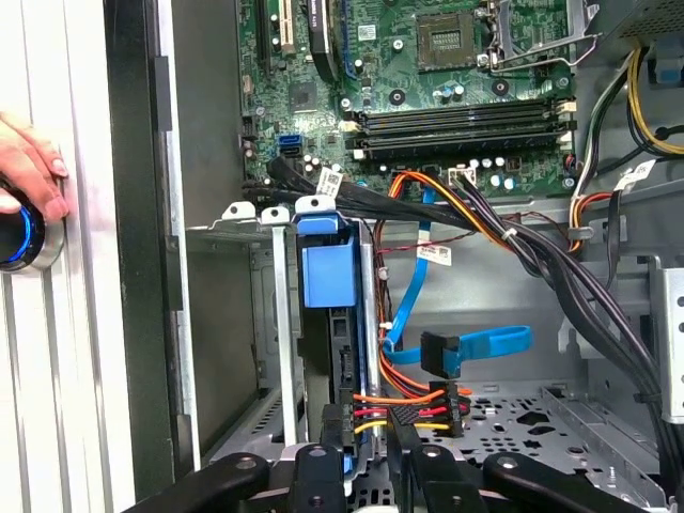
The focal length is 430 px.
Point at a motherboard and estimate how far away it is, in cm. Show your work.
Location: (369, 90)
Edges: (242, 98), (572, 98)
Size in pixels = 572 - 242 = 330 px
Real size ≈ 24.2 cm
Depth = focal length · real size / size in pixels = 430 · 24.2 / 330 = 31.5 cm
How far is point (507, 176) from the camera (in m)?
0.308
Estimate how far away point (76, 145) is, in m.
0.370
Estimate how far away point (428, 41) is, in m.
0.314
